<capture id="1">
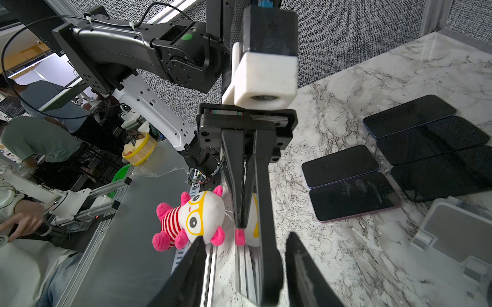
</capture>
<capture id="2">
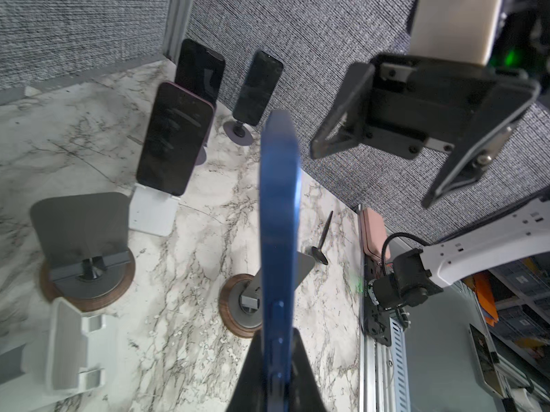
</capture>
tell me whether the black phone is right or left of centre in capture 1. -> right
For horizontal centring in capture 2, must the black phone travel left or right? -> right
